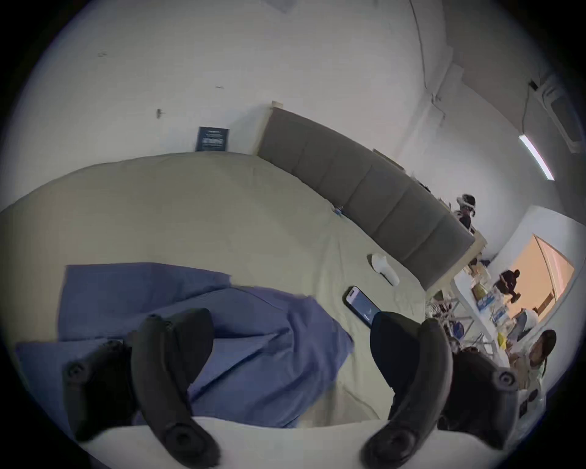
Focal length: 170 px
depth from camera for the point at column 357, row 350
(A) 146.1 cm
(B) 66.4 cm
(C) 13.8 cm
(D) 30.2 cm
(D) 30.2 cm
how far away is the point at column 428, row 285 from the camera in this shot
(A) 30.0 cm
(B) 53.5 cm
(B) 53.5 cm
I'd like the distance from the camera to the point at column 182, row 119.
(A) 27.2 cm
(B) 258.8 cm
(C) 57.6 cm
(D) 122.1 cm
(C) 57.6 cm
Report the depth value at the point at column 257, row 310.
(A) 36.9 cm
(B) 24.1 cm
(B) 24.1 cm
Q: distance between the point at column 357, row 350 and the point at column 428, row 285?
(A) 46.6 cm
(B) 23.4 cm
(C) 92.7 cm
(A) 46.6 cm
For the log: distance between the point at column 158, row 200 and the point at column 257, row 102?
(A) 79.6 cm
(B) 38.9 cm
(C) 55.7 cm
(A) 79.6 cm
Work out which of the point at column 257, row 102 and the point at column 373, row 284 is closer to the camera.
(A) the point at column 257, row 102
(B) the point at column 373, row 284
(B) the point at column 373, row 284
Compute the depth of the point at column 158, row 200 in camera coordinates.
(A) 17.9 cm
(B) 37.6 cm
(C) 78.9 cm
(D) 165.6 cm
(B) 37.6 cm
